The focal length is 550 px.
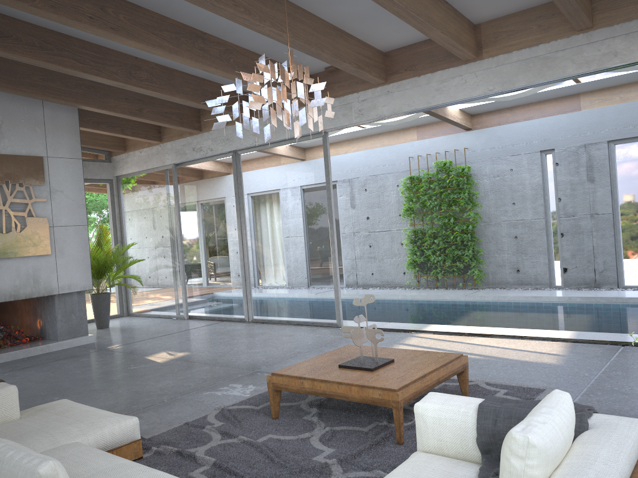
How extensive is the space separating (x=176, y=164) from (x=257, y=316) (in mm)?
3091

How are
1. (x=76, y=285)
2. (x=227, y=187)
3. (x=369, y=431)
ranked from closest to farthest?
(x=369, y=431) → (x=76, y=285) → (x=227, y=187)

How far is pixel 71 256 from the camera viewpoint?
785 cm

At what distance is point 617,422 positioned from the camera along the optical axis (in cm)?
216

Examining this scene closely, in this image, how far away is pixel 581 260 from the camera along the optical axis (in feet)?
31.4

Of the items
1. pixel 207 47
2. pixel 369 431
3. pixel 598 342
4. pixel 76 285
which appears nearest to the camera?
pixel 369 431

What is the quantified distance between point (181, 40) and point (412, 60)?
2.69m

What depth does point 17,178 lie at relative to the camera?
7.29 metres

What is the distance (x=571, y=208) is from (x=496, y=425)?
8.24 metres

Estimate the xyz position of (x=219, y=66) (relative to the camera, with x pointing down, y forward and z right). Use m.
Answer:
(-1.96, 6.27, -1.13)

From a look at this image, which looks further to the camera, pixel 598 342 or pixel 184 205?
pixel 184 205

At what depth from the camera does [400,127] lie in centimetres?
1154

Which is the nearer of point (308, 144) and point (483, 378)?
point (483, 378)

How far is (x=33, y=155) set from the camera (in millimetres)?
7464

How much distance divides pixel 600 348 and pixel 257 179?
5260mm

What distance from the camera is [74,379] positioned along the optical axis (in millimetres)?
5835

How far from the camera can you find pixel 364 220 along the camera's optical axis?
1231 cm

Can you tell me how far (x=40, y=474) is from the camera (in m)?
1.79

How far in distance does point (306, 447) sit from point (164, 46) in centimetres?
425

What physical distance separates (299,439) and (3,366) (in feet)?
16.1

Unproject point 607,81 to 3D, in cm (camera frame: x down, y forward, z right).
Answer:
(-255, 891, 466)

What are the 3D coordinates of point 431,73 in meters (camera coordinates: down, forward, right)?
(-1.94, 6.48, 1.32)
